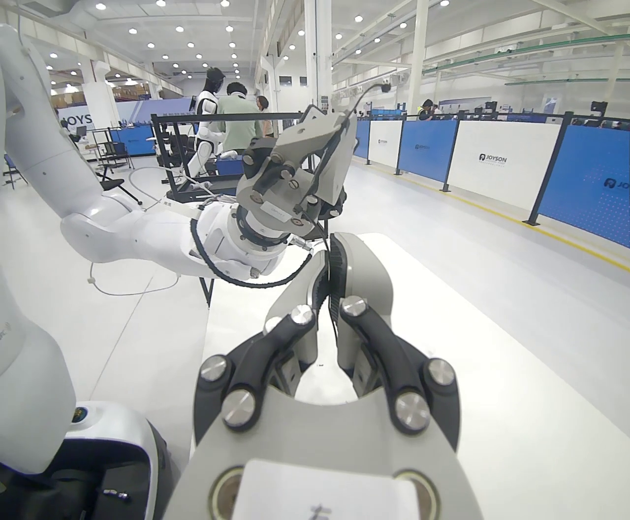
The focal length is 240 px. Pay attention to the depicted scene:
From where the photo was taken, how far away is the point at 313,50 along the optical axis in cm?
430.8

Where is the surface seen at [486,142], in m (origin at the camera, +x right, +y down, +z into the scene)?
(2.326, -1.564, 3.259)

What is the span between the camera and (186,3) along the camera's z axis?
4.40 meters

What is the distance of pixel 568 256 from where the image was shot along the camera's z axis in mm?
2157

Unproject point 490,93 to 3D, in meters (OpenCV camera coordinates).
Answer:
(3.361, -3.172, 4.485)

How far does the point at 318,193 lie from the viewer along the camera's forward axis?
154mm

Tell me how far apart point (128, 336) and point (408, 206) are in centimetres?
349.3

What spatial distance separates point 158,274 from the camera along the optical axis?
6.617 feet

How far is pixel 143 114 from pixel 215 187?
22.275 feet

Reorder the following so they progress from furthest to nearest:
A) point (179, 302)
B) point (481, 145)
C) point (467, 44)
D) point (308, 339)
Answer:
point (467, 44) → point (481, 145) → point (179, 302) → point (308, 339)

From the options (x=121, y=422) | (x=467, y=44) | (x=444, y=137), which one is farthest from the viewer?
(x=467, y=44)

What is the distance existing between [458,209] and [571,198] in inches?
47.25

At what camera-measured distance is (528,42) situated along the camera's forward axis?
3.90 meters

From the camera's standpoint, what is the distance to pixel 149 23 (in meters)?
4.67

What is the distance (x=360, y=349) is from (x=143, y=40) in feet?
27.62

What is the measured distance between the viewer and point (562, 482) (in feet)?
0.85

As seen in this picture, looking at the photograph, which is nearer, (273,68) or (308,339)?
(308,339)

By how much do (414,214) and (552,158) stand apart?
1.57 meters

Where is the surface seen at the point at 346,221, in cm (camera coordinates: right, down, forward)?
(34.0, -40.0, 308.2)

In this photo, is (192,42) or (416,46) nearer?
(416,46)

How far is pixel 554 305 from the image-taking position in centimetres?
161.2

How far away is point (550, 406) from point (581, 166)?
3.16 meters

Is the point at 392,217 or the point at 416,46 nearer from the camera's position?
the point at 392,217
